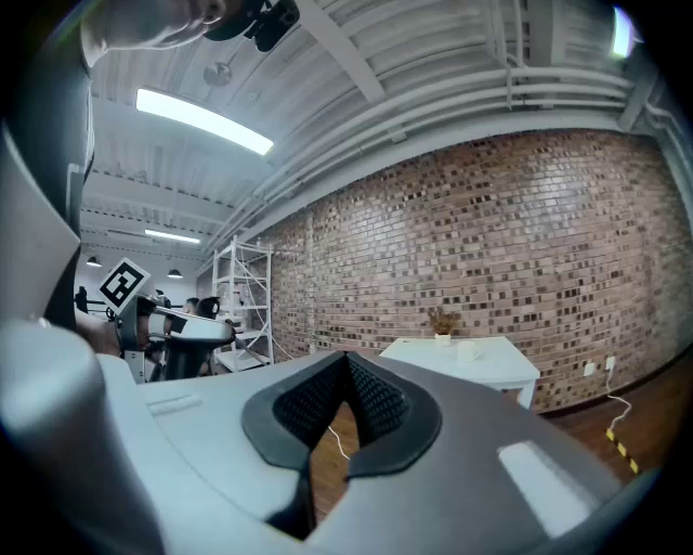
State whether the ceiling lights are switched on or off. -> The ceiling lights are switched on.
does the camera sit more than 450 millimeters from pixel x=471, y=233 -> Yep.
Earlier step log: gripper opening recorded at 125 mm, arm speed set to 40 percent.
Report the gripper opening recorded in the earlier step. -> The gripper opening was recorded at 125 mm.
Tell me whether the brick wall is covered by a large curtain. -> No, the brick wall isn't covered by a curtain.
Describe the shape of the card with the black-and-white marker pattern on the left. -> Square, tilted like a diamond
